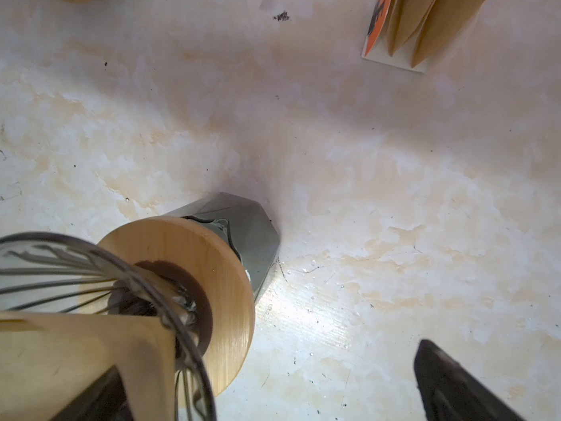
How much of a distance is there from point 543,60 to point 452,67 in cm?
6.3

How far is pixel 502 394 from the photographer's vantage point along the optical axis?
0.231 metres

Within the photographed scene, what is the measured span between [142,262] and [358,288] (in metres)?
0.174

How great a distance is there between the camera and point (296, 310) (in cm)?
24.8

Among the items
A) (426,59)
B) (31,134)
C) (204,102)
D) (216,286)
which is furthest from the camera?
(31,134)

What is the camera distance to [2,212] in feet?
0.915

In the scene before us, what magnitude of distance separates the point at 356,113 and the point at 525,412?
277 millimetres

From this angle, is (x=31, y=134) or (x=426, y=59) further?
(x=31, y=134)

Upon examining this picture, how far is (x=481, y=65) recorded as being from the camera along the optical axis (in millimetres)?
202

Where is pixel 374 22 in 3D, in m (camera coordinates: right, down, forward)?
(0.070, -0.132, 0.198)

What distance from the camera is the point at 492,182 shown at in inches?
8.31

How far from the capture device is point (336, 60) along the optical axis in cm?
21.5

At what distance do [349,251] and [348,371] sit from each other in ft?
0.348

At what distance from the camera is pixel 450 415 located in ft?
0.265

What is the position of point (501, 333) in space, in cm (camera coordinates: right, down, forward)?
(18.5, 9.6, 22.5)

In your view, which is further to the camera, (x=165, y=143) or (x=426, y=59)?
(x=165, y=143)

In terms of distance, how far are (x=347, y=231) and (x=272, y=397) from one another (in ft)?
0.551

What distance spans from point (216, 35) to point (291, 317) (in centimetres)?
24.2

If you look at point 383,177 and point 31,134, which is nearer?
point 383,177

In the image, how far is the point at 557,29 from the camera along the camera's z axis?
192 mm

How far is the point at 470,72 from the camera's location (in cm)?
20.3

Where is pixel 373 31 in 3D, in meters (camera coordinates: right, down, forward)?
(0.069, -0.124, 0.196)

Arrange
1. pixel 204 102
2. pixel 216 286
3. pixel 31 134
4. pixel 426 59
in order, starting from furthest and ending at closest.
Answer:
1. pixel 31 134
2. pixel 204 102
3. pixel 426 59
4. pixel 216 286
